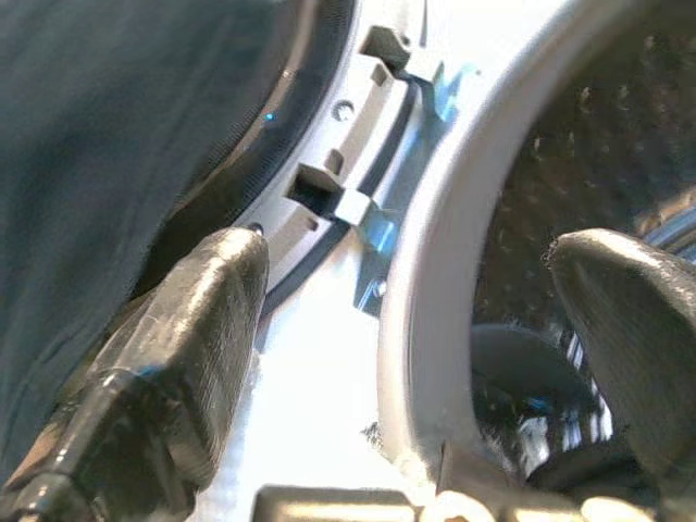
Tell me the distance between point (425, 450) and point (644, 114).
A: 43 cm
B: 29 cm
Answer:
A: 43 cm
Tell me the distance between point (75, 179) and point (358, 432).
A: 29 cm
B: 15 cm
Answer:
B: 15 cm
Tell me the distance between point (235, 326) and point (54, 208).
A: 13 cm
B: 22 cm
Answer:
A: 13 cm
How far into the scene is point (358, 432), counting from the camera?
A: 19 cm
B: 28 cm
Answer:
A: 19 cm
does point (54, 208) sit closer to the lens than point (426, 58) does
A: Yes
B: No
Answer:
A: Yes
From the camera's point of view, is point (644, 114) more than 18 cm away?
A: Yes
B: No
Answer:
A: Yes
